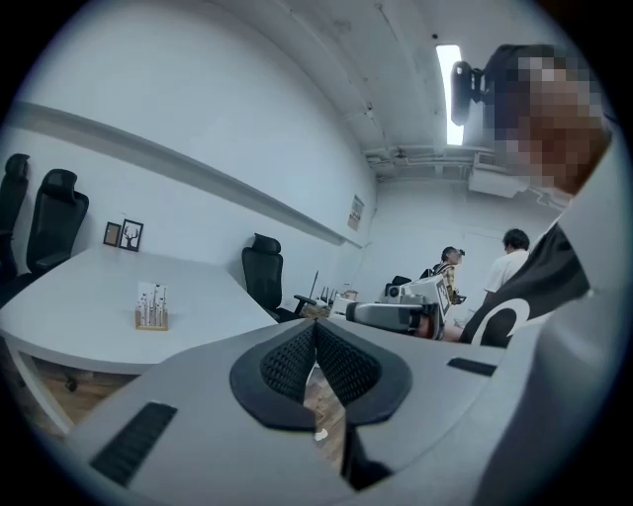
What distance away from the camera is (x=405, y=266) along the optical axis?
2.33 m

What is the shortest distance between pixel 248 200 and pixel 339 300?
1131 millimetres

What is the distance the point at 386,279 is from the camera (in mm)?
2468

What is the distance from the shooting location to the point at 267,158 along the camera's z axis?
3.701 feet

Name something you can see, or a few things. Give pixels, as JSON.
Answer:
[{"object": "card holder", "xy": [150, 306]}]

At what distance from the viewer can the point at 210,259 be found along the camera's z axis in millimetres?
1083

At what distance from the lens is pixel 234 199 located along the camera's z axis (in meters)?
1.14

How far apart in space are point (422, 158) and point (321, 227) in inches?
80.30

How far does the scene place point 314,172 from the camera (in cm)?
154.7

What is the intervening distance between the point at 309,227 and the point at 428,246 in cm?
201.0

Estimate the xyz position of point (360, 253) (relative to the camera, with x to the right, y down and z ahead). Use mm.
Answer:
(876, 70, 2830)

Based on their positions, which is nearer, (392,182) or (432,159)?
(432,159)

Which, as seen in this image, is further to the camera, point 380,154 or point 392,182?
point 392,182

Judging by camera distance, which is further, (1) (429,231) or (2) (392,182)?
(2) (392,182)

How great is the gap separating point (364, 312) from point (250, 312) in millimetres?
609

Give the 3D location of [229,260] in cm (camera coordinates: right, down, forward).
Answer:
(-75.8, 9.3, 121.5)

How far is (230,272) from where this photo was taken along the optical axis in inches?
48.65

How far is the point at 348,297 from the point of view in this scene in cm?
213.9
